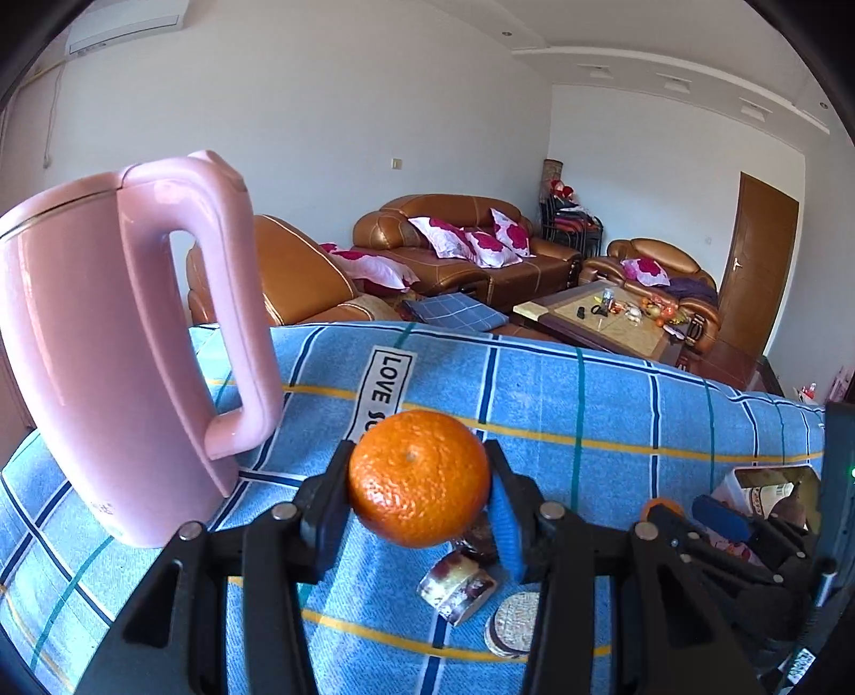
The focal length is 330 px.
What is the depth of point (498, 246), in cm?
232.0
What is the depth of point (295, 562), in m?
0.06
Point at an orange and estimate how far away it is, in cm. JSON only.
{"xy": [420, 471], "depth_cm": 9.0}
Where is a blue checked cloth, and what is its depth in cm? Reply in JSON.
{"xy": [455, 312], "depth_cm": 132.1}
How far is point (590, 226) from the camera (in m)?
3.14
